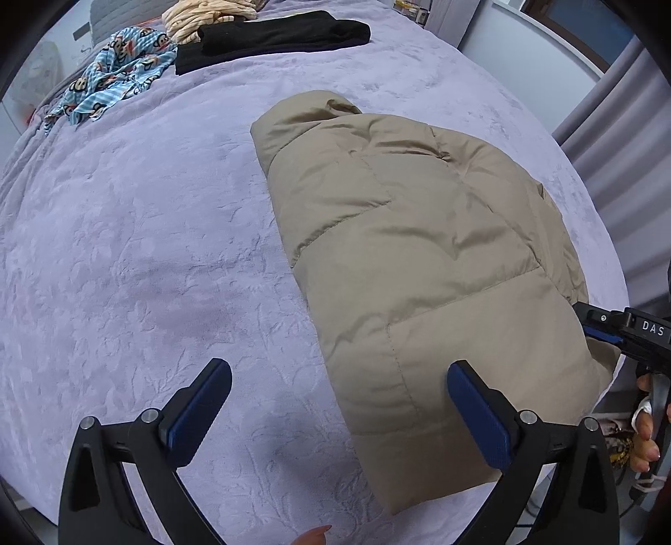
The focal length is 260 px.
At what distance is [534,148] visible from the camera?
1.259 feet

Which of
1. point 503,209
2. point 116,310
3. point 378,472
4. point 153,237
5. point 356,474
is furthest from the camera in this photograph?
point 153,237

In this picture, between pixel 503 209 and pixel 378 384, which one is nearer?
pixel 378 384

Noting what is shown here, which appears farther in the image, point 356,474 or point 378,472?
point 356,474

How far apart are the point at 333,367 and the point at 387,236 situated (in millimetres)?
78

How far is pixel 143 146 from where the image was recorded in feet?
0.94

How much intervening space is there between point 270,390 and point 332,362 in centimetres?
10.3

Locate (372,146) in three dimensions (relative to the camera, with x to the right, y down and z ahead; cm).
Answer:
(2.8, -11.2, 18.4)

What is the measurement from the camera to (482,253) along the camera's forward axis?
144mm

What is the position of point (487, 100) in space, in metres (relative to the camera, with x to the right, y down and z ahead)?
(0.350, -0.436, 0.414)

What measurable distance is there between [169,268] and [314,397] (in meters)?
0.20

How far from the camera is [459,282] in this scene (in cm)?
13.6

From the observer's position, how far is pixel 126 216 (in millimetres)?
249

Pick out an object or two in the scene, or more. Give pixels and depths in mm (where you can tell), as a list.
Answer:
- lilac bedspread [125, 251]: 235 mm
- folded black garment [273, 35]
- grey curtain [620, 125]
- beige puffer jacket [419, 260]: 138 mm
- beige striped cloth [201, 16]
- blue monkey-print cloth [113, 71]

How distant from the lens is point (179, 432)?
0.06 metres

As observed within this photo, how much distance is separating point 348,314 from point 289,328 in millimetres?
108

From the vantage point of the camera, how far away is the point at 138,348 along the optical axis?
0.671ft

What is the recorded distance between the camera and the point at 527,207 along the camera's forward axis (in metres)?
0.16
